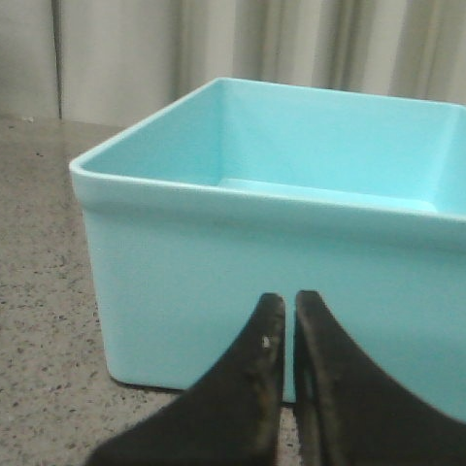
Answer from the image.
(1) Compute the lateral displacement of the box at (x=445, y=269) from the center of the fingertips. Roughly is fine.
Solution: 0.06 metres right
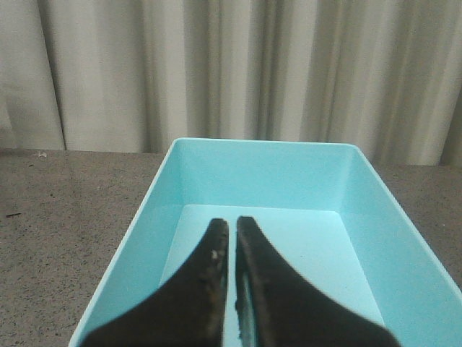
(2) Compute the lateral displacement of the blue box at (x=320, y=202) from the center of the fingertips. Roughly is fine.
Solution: 0.13 metres right
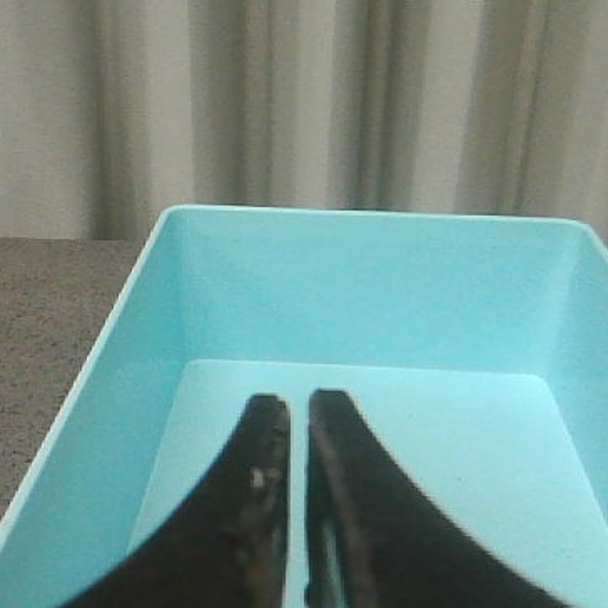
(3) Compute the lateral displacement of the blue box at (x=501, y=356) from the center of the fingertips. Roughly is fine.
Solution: 0.13 metres right
